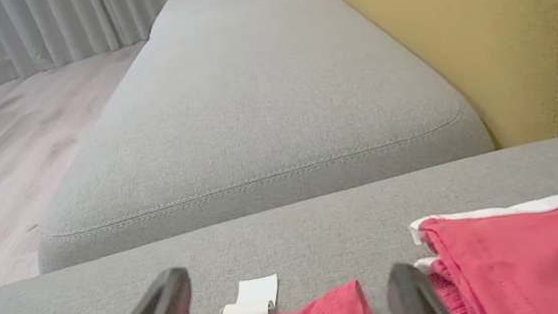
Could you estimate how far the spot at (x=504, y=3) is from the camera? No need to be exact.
20 inches.
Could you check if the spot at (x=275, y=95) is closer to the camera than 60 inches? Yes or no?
Yes.
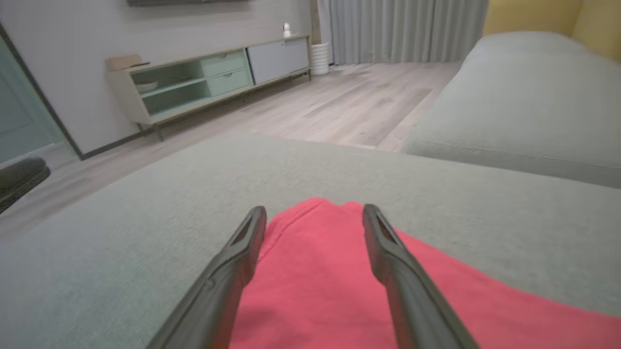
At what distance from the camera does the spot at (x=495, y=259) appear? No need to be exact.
7 inches.
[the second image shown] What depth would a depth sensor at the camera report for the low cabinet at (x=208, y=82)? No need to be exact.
75 inches.
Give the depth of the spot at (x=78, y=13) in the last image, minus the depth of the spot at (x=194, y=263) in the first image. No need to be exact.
41 inches.
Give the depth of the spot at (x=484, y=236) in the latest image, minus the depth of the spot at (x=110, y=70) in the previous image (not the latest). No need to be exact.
-110 inches.
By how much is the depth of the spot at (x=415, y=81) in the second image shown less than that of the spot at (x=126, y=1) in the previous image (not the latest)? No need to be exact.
48 inches.
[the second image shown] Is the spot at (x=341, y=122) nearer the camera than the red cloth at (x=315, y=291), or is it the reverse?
The red cloth at (x=315, y=291).
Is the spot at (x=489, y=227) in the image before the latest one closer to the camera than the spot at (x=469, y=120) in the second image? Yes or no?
Yes.
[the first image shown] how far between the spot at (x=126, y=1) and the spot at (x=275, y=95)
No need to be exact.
123 inches.
